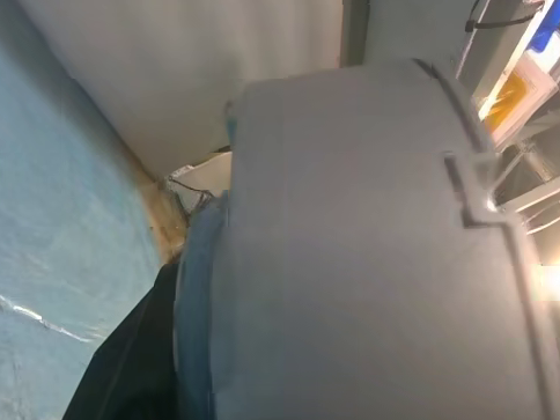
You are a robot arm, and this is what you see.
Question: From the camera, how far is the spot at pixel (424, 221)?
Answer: 63 millimeters

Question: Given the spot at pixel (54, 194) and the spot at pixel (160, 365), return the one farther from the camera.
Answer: the spot at pixel (54, 194)

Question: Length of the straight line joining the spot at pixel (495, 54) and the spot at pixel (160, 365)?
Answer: 378 millimeters

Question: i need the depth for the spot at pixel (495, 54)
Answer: 359 millimeters

